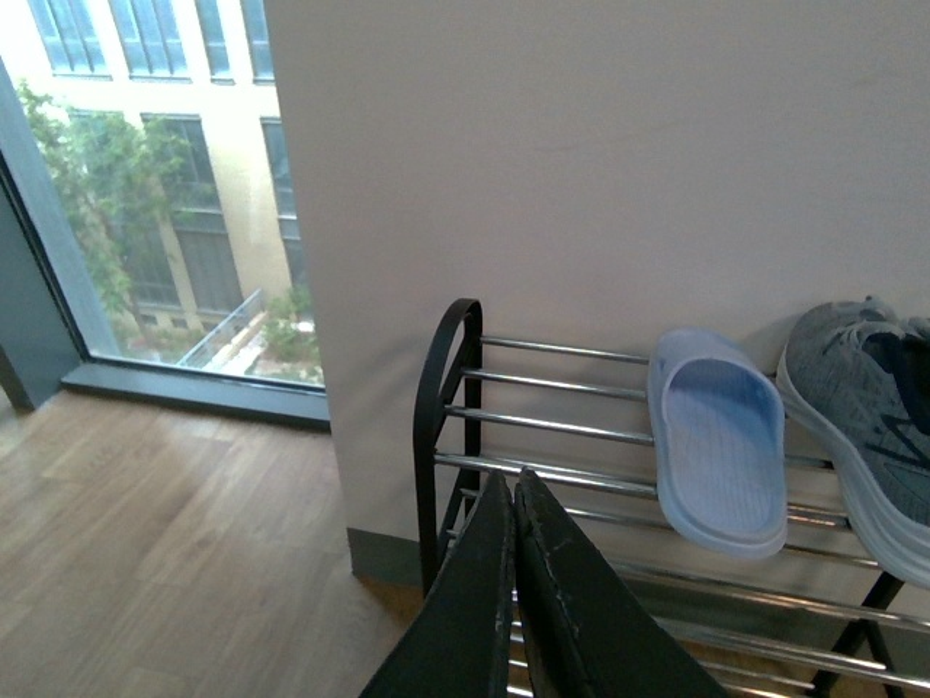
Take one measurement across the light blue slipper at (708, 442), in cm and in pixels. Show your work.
Real size ≈ 8.7 cm
Endpoints: (655, 444), (781, 441)
Size in pixels = √((781 - 655)² + (444 - 441)²) = 126 px
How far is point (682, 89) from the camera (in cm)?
43.3
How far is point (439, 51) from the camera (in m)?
0.454
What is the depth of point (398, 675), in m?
0.058
